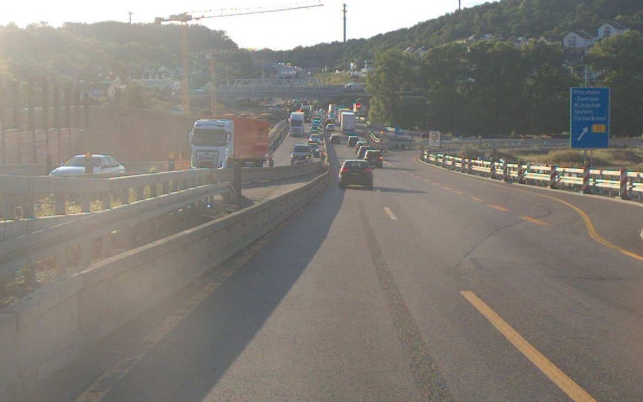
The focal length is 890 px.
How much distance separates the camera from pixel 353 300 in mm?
10109

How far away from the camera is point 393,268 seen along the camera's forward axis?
43.6ft

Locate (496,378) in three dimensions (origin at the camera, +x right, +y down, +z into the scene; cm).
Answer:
(126, 122, 648)

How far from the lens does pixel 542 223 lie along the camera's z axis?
2296 centimetres

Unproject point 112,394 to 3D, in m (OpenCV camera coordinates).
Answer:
(-1.36, 1.20, 5.95)

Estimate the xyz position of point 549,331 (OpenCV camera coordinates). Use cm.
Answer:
(214, 116, 837)

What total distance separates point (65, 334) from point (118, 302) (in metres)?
1.25

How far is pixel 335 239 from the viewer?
17.5 metres

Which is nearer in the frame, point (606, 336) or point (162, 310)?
point (606, 336)

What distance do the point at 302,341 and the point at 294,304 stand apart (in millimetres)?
2049

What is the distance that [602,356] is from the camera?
24.1 ft

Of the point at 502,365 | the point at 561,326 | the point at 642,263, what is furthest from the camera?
the point at 642,263

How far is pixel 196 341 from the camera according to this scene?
25.5 feet

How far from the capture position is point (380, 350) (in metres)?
7.56

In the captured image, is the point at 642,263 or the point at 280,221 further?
the point at 280,221

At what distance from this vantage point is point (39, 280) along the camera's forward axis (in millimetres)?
10716

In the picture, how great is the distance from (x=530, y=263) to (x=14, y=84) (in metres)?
51.4

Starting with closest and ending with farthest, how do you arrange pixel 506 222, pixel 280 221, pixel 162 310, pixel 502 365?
pixel 502 365, pixel 162 310, pixel 280 221, pixel 506 222

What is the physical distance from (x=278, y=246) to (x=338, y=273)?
12.3 ft

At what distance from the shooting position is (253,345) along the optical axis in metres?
7.73

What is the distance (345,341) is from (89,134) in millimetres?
71668

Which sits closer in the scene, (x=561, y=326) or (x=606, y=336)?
(x=606, y=336)

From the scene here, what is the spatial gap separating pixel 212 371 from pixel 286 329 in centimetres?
179
